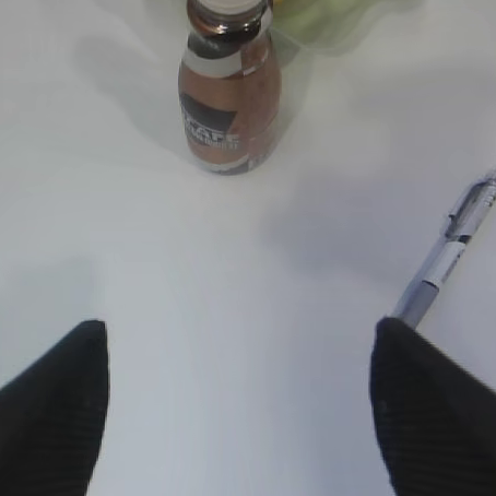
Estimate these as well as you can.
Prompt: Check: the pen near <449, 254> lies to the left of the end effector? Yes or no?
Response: No

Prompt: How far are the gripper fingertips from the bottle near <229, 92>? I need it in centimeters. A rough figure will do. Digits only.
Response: 17

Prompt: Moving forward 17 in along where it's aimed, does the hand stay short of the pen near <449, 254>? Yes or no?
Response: No

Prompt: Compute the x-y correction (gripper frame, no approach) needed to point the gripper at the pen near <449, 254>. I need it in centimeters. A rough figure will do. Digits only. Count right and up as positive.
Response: 13, -7

